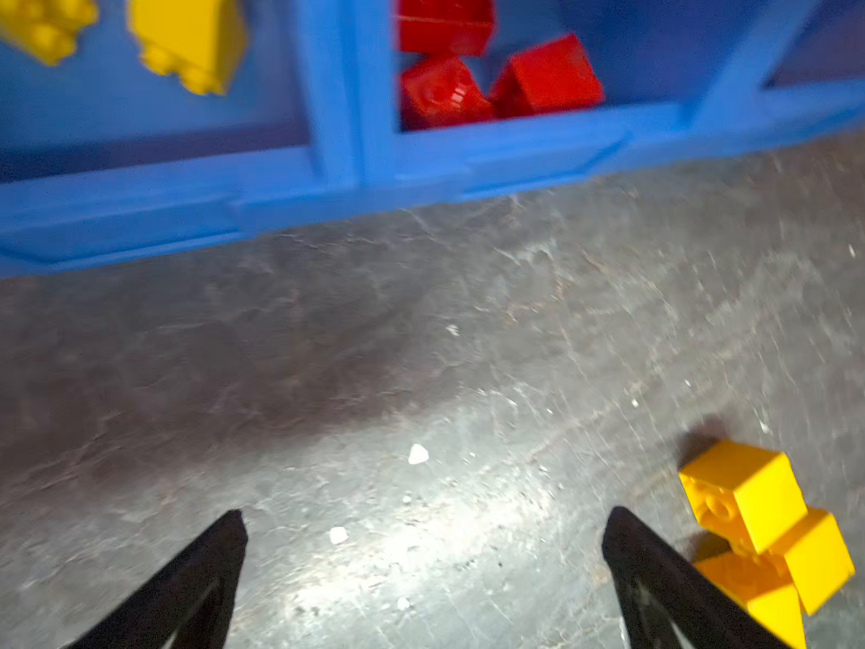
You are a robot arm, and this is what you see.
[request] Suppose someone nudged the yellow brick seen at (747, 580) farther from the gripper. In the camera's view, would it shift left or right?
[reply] Right.
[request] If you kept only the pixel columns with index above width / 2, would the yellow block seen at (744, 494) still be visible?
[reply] Yes.
